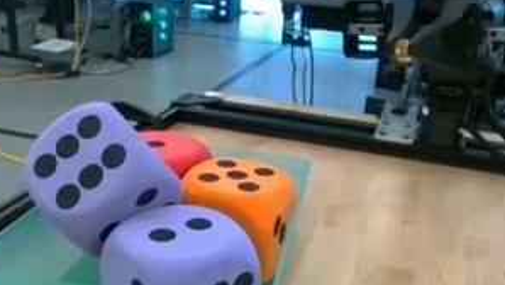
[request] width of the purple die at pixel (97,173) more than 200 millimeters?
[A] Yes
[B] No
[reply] [B] No
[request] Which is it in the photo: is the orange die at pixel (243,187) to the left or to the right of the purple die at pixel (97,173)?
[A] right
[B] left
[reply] [A] right
